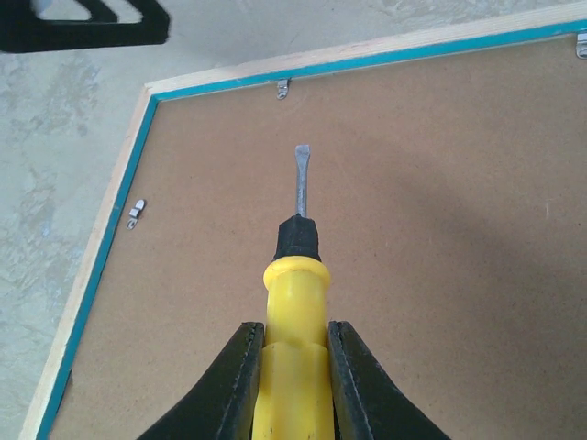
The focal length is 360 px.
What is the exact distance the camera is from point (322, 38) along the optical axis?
28.0cm

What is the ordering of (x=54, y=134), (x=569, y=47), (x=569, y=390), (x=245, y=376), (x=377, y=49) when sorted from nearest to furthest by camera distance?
(x=245, y=376) < (x=569, y=390) < (x=569, y=47) < (x=377, y=49) < (x=54, y=134)

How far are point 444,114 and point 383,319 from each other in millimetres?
126

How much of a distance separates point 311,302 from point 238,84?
0.231 m

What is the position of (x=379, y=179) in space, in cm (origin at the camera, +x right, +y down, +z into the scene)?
(5.0, -2.3, 21.2)

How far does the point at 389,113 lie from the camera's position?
0.744ft

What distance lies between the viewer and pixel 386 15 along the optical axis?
0.875ft

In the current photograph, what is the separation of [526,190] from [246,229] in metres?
0.158

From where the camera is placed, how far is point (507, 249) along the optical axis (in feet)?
0.575

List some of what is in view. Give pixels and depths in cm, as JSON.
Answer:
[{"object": "metal clip", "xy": [282, 89], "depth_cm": 26.3}, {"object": "yellow-handled screwdriver", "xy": [293, 303], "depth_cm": 9.1}]

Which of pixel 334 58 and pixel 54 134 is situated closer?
pixel 334 58

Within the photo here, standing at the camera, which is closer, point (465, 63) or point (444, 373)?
point (444, 373)

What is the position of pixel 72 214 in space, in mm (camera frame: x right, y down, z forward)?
(-186, -3, 301)

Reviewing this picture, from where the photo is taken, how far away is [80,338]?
0.241 m

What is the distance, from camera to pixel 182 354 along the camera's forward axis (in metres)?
0.213

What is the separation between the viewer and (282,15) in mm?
309

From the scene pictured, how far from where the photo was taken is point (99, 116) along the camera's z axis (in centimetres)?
34.3

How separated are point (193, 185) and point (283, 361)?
201 mm
